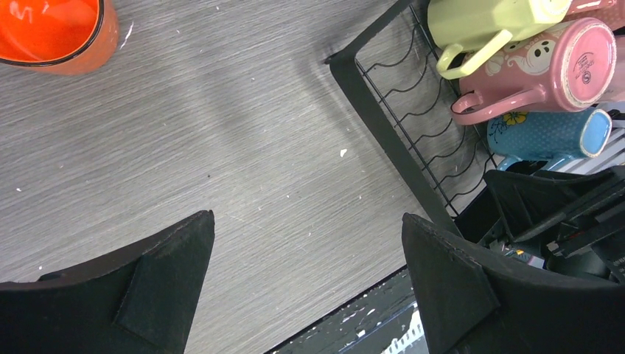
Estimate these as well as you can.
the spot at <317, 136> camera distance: 0.360 meters.
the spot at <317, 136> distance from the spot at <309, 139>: 0.009 meters.
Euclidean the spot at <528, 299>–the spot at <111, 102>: 0.322 meters.
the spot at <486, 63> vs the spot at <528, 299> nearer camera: The spot at <528, 299>.
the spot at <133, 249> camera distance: 0.094 meters.
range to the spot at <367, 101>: 0.310 meters.
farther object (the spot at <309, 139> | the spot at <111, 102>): The spot at <309, 139>.
